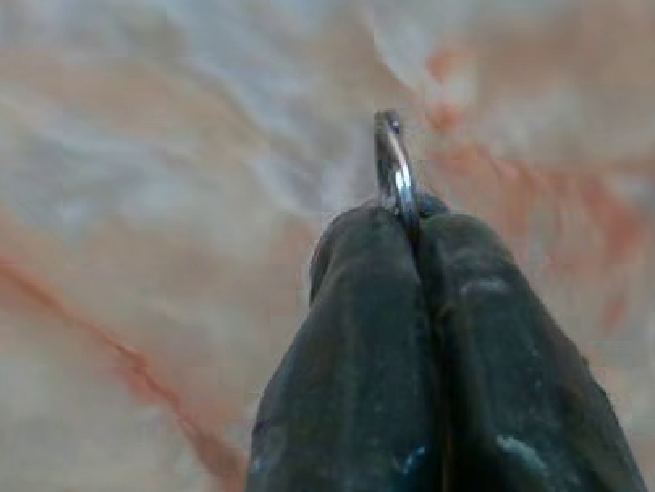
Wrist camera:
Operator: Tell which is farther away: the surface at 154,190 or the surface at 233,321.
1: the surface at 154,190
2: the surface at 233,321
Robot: 2: the surface at 233,321
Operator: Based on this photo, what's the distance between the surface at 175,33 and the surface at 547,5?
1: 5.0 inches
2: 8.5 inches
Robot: 1: 5.0 inches
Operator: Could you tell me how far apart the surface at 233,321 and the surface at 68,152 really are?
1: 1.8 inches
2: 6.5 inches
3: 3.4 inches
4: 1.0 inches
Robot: 3: 3.4 inches
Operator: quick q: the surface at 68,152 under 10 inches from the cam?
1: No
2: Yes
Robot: 2: Yes
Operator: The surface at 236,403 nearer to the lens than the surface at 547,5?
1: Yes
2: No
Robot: 2: No
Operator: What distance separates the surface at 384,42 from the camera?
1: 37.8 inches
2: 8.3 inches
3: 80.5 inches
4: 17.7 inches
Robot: 2: 8.3 inches
